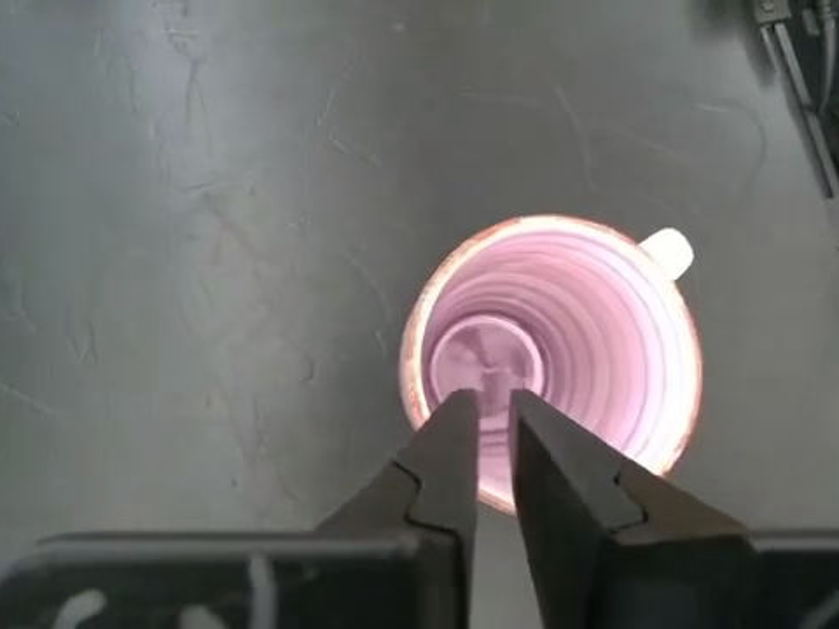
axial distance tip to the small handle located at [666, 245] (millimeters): 191
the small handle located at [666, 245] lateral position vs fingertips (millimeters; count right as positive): 105
